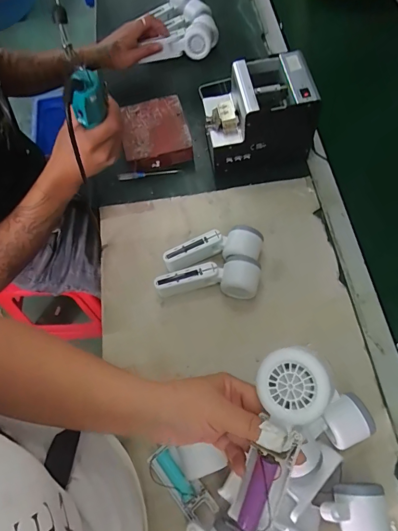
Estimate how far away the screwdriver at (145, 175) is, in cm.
72.8
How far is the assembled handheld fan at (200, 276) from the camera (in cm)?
60.0
